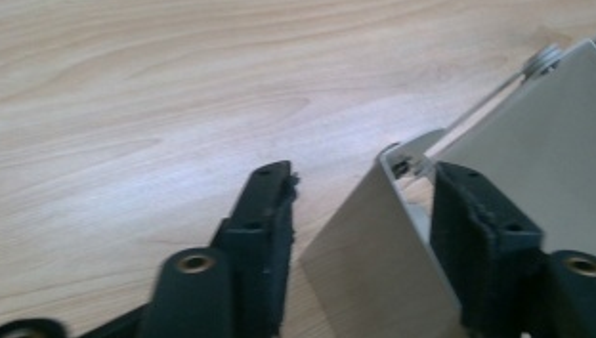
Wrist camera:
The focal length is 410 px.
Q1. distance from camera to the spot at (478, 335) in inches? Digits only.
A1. 3.1

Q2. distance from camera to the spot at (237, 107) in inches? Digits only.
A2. 10.7

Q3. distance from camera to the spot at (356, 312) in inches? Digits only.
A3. 7.7

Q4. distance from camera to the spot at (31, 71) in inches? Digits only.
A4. 10.3

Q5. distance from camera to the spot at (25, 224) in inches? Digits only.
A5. 9.2

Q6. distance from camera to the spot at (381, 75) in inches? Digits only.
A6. 11.5

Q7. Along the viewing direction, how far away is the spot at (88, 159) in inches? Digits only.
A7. 9.8

